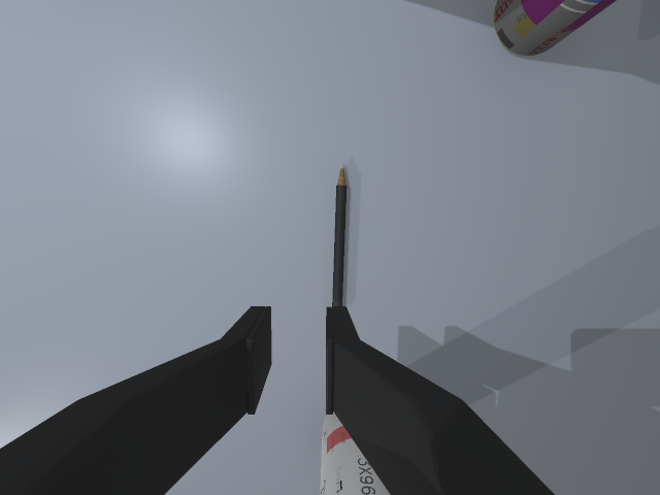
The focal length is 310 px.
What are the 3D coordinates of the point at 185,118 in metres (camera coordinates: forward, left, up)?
(0.229, 0.108, 0.097)

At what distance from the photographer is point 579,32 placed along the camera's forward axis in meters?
0.223

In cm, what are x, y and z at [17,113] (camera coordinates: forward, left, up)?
(22.8, 23.2, 9.9)

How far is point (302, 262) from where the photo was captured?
24.3cm

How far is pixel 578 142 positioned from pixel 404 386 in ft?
0.866

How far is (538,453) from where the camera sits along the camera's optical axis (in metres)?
0.265

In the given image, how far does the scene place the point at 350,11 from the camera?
0.724ft

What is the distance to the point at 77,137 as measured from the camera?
0.231 meters

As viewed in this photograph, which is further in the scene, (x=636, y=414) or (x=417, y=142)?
(x=636, y=414)

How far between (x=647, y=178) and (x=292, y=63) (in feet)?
0.931

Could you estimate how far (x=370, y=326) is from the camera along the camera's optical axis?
9.84 inches

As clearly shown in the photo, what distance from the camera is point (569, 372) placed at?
25.6 cm

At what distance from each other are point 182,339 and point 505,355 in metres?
0.266

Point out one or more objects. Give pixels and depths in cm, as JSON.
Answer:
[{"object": "pen", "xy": [339, 239], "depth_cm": 23.3}]

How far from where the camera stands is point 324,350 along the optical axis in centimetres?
25.2

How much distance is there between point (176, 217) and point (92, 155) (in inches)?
3.02

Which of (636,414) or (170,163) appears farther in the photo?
(636,414)
